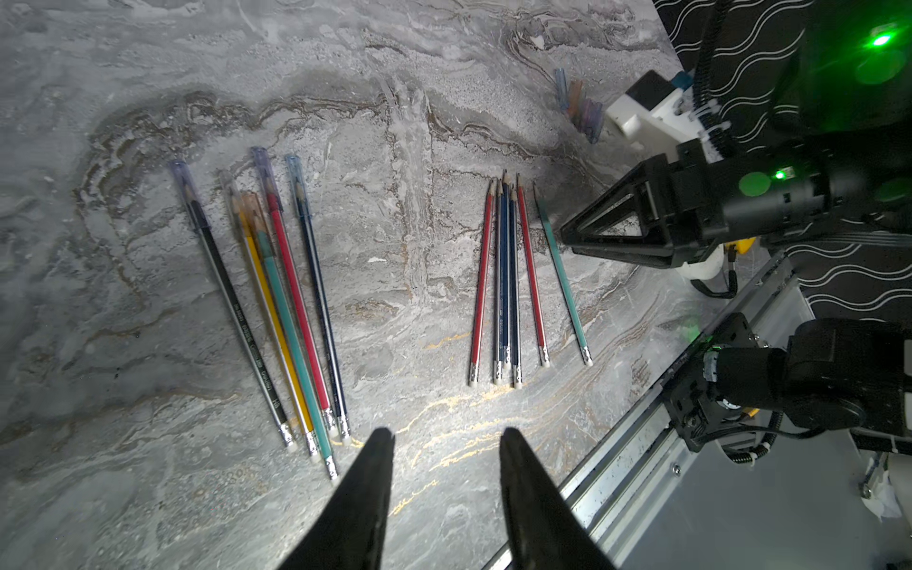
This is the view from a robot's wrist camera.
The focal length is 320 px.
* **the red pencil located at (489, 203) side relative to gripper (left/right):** Right
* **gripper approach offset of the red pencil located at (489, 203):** 0.242 m
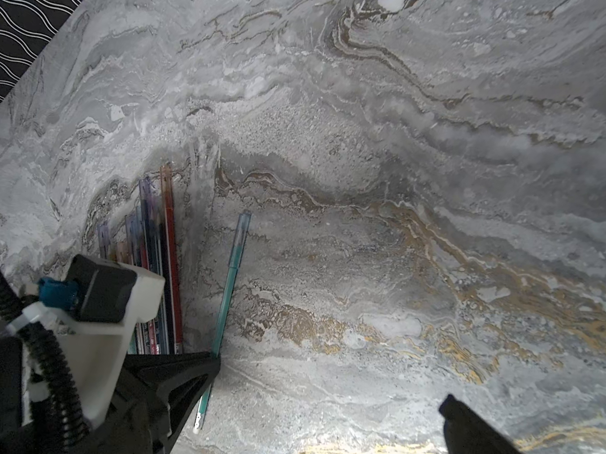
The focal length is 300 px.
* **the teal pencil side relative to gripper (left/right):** Left
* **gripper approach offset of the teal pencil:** 0.192 m
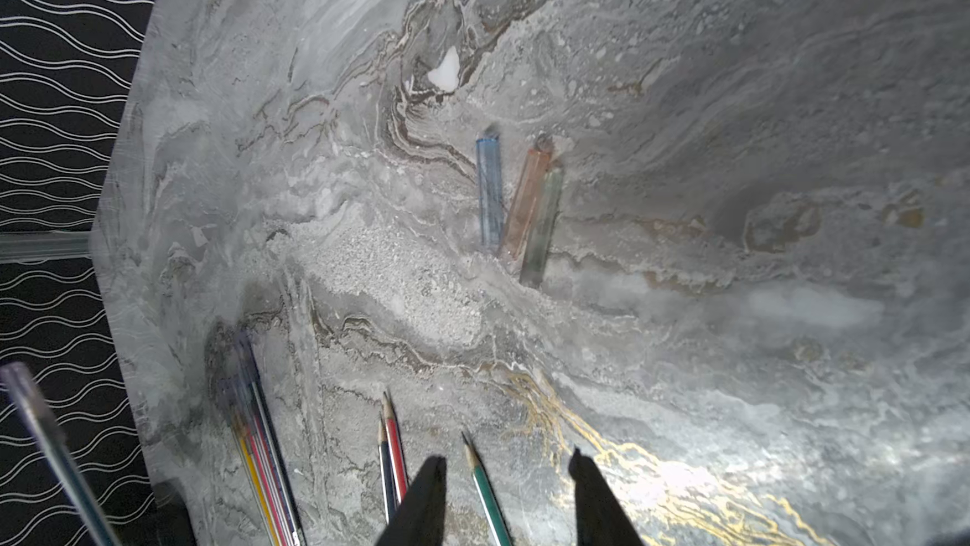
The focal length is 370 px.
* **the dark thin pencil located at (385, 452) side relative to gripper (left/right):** Left
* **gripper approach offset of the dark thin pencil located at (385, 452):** 0.105 m
